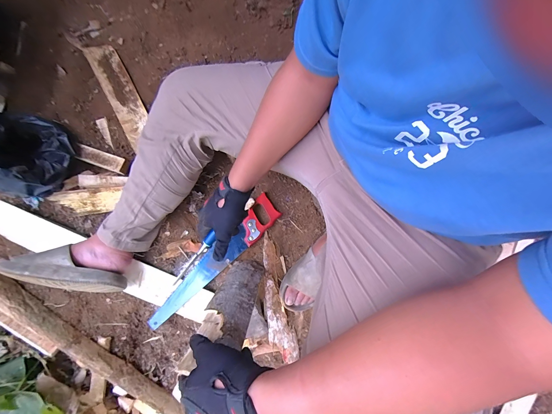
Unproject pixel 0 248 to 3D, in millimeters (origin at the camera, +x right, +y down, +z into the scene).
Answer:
(-816, 124, 731)

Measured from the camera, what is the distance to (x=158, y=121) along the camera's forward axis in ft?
1.823

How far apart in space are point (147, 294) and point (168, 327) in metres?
0.113

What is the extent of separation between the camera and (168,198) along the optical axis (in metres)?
0.622

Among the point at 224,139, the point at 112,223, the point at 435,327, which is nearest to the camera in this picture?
the point at 435,327

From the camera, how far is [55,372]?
2.345 ft

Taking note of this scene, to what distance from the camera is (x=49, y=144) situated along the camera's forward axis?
697 millimetres

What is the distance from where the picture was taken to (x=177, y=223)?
2.334 ft

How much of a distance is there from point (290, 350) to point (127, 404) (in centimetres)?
49.0

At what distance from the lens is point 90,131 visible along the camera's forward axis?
2.454 feet

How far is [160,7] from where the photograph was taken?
0.739 meters

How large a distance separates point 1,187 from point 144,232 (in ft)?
1.230

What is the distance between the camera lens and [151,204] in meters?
0.609

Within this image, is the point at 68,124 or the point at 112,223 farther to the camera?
the point at 68,124

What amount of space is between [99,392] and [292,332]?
1.901 ft

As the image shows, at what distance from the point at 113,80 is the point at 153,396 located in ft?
3.056

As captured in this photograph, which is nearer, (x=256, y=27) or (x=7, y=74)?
(x=256, y=27)

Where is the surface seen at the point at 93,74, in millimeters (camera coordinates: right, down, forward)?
(-572, -413, 773)

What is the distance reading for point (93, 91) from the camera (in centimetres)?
77.1

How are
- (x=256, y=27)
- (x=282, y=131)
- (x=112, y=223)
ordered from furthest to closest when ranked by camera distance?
(x=256, y=27)
(x=112, y=223)
(x=282, y=131)

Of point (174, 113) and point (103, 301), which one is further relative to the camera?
point (103, 301)

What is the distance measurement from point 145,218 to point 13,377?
628 millimetres

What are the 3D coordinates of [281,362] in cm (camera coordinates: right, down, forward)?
(1.6, 43.9, 69.5)
